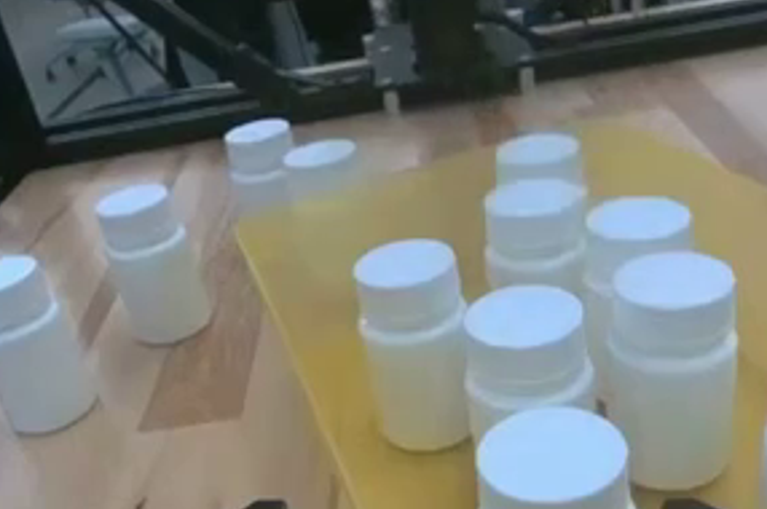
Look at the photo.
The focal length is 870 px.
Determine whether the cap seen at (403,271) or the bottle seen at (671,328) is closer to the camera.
bottle

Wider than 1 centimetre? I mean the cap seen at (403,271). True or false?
true

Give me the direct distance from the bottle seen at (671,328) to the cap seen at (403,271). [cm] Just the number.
9.2

